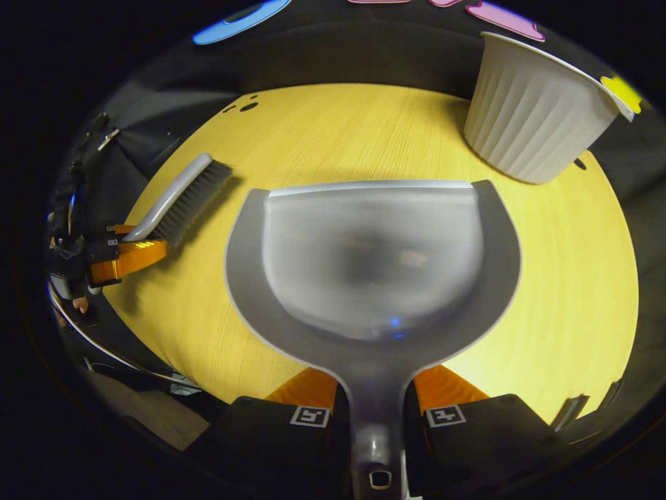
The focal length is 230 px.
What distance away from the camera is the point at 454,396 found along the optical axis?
2.65 inches

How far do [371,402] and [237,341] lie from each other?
0.534ft

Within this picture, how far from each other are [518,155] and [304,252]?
0.265 meters

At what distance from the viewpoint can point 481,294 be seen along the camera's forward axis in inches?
4.88

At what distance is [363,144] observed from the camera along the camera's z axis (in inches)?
10.60

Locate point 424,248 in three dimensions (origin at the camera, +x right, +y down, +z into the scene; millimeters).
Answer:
(70, -2, 160)

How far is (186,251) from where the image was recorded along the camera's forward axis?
252mm

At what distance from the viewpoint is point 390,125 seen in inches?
11.03

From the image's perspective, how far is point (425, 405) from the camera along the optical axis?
0.067 meters

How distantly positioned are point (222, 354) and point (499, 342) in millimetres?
276

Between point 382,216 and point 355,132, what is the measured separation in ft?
0.656

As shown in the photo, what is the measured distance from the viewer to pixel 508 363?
5.06 inches

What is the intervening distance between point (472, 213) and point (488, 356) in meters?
0.146

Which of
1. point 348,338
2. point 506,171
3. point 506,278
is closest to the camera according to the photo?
point 506,278

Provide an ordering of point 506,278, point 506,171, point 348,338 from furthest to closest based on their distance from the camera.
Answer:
point 506,171, point 348,338, point 506,278

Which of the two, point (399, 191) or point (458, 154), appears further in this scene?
point (458, 154)

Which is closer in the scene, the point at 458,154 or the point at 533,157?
the point at 533,157

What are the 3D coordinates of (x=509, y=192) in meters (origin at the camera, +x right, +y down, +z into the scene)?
(0.212, -0.085, 0.199)

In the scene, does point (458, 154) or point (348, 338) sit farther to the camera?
point (458, 154)

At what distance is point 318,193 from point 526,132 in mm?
231

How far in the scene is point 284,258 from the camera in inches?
7.15

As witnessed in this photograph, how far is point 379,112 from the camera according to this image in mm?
300

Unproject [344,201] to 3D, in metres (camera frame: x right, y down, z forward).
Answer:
(0.009, -0.045, 0.178)
